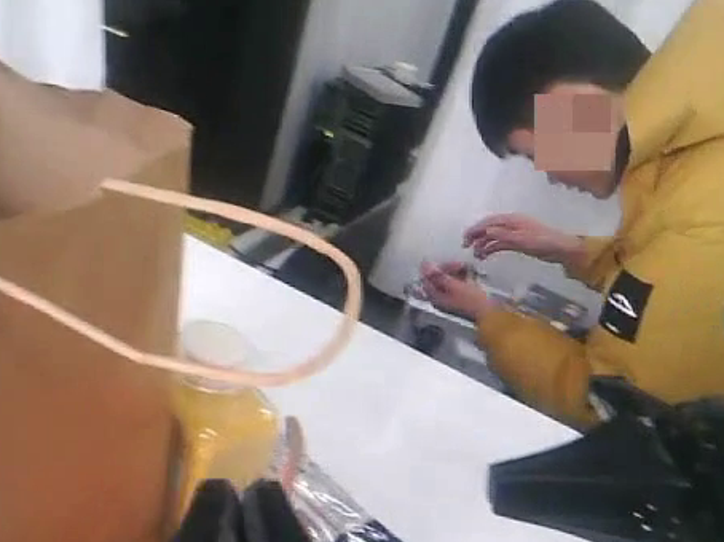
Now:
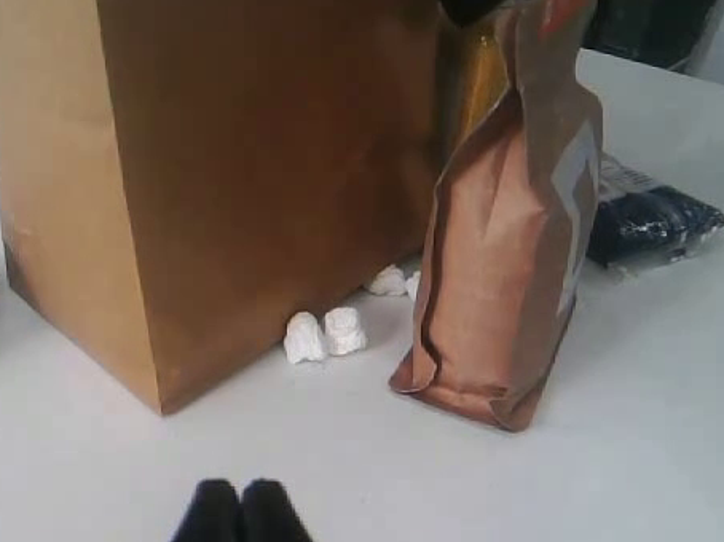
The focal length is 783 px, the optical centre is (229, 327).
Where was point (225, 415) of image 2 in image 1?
out of view
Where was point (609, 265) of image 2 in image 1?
out of view
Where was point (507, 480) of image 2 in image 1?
out of view
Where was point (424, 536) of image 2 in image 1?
out of view
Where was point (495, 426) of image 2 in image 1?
out of view
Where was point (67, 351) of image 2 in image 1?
out of view
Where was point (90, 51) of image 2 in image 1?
out of view
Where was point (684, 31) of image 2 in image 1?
[396, 190]
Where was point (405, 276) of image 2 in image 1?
out of view
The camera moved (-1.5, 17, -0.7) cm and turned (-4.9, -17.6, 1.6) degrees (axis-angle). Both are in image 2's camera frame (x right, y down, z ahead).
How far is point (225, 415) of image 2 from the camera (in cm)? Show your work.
Match in image 1: out of view, so can't triangulate
Estimated depth ≈ 36.5 cm
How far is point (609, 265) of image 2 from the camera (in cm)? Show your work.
Match in image 1: out of view, so can't triangulate
Estimated depth ≈ 46.2 cm
